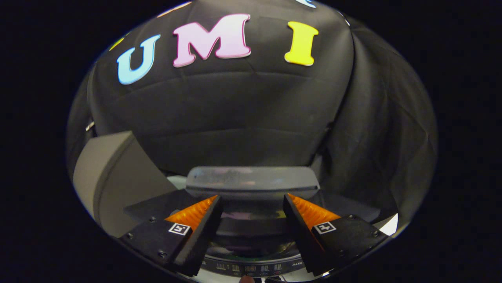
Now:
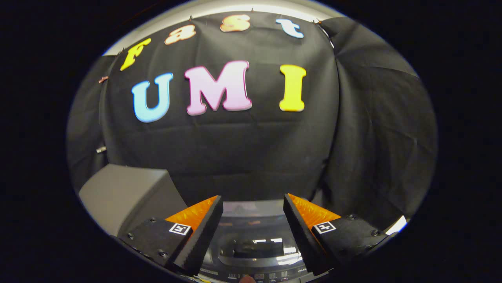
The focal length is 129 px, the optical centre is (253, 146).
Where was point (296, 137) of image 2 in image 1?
[301, 93]
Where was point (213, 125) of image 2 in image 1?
[203, 75]
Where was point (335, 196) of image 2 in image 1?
[335, 167]
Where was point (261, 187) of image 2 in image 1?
[257, 148]
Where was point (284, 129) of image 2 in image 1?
[289, 81]
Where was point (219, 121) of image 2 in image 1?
[210, 71]
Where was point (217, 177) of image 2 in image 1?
[207, 136]
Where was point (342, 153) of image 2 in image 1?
[349, 120]
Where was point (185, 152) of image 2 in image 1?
[171, 109]
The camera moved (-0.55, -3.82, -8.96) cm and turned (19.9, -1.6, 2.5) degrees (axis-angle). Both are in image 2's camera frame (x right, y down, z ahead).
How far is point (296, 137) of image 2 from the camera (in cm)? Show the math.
In image 1: (301, 93)
Lens distortion: too large to triangulate
Estimated depth ≈ 62.2 cm
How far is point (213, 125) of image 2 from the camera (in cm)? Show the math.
In image 1: (203, 75)
Lens distortion: too large to triangulate
Estimated depth ≈ 56.0 cm
